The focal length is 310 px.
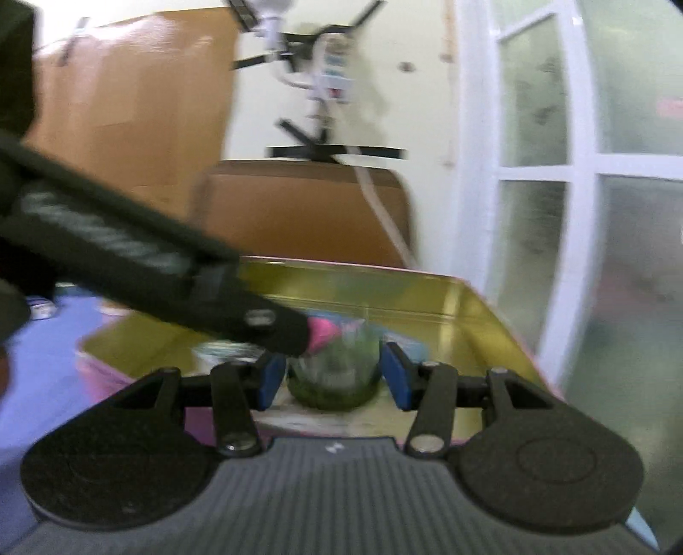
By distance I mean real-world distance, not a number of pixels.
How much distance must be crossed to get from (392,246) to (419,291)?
0.126m

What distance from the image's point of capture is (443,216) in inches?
22.12

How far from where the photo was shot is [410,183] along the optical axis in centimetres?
54.0

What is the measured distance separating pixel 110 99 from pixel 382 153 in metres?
0.517

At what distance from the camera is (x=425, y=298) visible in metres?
0.409

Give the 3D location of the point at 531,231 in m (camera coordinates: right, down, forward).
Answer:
(0.294, -0.061, 0.400)

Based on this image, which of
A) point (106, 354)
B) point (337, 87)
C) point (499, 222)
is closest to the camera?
point (106, 354)

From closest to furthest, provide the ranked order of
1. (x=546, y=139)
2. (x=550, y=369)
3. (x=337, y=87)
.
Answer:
(x=550, y=369)
(x=546, y=139)
(x=337, y=87)

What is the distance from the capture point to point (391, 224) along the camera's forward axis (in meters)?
0.510

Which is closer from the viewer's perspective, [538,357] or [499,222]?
[538,357]

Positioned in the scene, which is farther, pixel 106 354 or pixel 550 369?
pixel 550 369

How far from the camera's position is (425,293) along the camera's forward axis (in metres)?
0.407

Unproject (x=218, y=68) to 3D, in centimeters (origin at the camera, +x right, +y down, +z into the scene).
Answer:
(-19.4, -34.5, 43.1)

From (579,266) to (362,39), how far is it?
50.7cm

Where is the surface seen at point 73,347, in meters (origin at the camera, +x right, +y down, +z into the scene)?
(-0.289, 0.084, 0.256)

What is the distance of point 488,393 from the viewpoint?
7.6 cm

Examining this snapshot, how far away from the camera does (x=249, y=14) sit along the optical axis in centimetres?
41.4

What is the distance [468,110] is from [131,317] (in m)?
0.583

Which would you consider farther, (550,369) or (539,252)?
(539,252)

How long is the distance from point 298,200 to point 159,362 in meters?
0.324

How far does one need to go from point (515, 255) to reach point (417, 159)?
24.0 cm

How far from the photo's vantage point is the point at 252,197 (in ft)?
1.558

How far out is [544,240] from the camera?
369 mm
